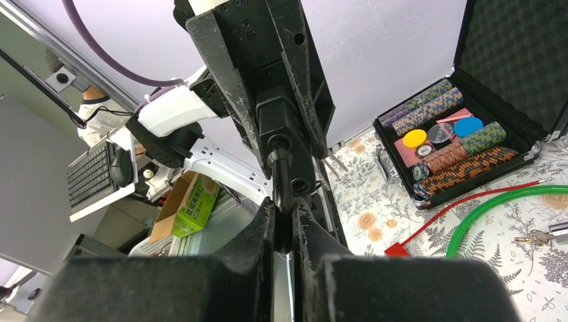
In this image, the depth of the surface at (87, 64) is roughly 69 centimetres.
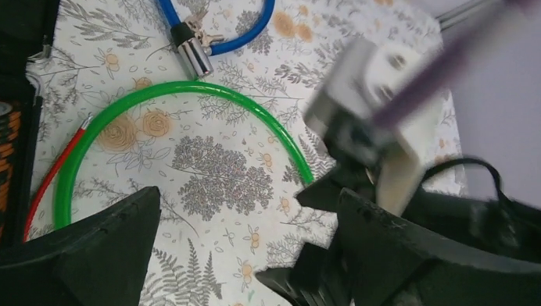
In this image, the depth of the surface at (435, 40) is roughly 79 centimetres.
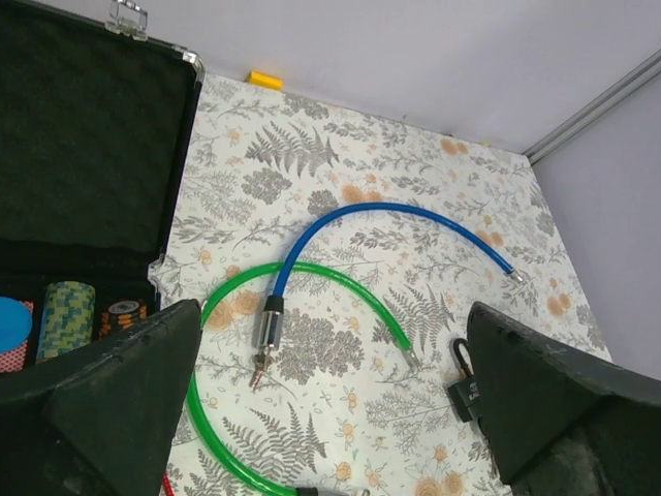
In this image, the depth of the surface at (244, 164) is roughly 60 centimetres.
